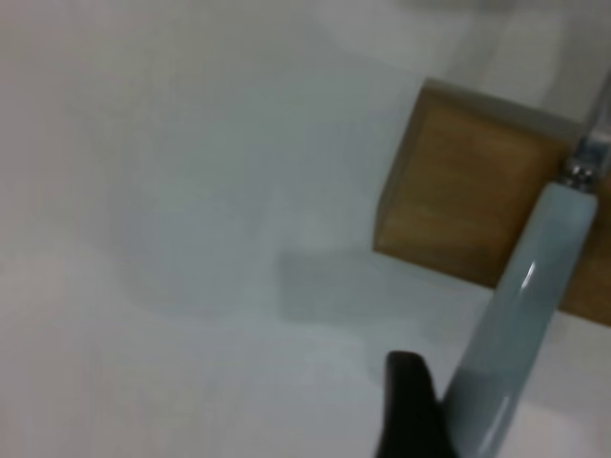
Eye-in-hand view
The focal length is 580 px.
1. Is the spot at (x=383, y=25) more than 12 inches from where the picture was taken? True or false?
False.
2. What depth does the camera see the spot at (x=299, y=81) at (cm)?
13.6 centimetres.
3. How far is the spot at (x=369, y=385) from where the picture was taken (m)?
0.163 metres.
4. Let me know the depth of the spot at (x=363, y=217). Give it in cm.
14.6 centimetres.
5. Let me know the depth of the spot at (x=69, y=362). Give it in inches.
6.9 inches.
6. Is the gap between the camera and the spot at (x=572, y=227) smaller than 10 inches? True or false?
True.
